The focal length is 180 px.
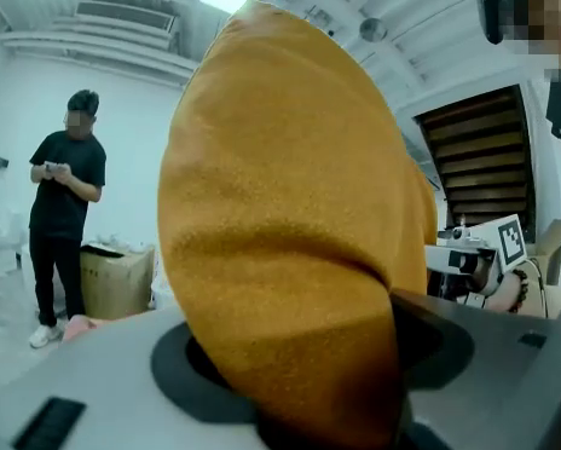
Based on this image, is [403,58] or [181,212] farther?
[403,58]

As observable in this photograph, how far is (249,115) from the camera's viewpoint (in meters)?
0.066

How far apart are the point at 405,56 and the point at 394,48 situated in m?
0.174

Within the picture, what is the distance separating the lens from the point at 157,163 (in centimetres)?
186.0

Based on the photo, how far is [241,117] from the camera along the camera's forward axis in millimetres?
67

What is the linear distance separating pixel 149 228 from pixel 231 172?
7.618 feet

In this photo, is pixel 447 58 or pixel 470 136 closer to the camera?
pixel 447 58

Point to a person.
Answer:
(65, 209)

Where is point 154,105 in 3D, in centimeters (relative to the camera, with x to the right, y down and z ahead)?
(-157.3, -134.3, 174.2)

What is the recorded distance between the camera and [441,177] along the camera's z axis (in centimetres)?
195.1

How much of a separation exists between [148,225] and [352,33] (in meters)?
2.706

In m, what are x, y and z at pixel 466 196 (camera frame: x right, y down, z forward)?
(2.720, -0.342, 1.842)

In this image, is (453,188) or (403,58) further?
(453,188)

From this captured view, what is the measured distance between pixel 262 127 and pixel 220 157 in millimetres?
21

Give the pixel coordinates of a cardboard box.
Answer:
[117,282]

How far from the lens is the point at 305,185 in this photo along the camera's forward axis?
65 mm

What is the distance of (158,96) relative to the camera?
174.1 centimetres

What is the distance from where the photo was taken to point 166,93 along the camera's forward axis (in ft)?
5.801

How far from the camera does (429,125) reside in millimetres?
1609
